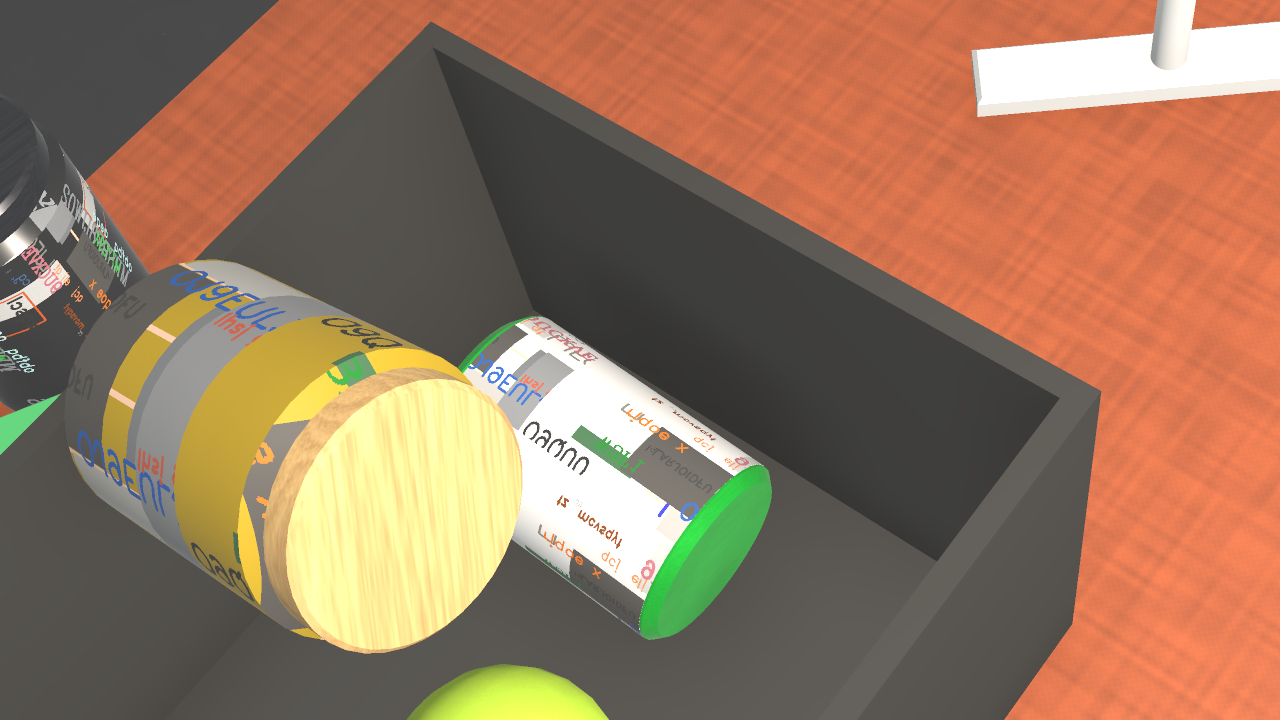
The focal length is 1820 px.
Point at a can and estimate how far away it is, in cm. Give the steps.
Position in the image: (619, 479)
Endpoints: (536, 557), (651, 389)
Size in the image = sqrt((651 - 536)^2 + (557 - 389)^2) = 204 px
Physical size: about 7.2 cm
Distance from the camera = focal length * physical size / size in the image = 1820 * 7.2 / 204 = 64.2 cm
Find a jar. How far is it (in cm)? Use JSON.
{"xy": [295, 453], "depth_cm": 48.1}
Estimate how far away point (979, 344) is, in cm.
52.4
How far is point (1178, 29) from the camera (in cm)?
73.6
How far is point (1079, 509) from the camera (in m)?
0.566
